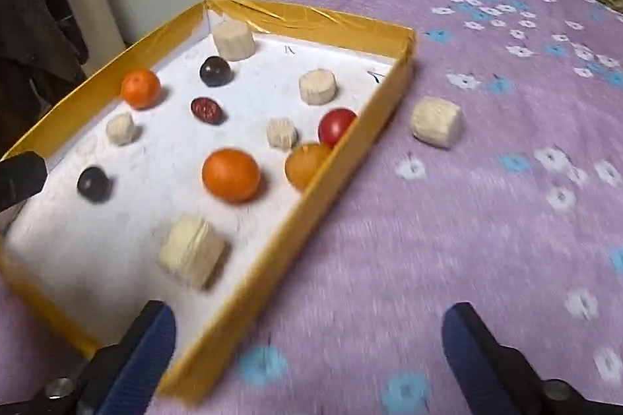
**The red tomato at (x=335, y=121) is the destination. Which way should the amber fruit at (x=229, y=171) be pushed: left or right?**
right

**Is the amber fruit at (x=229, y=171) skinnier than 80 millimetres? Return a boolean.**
true

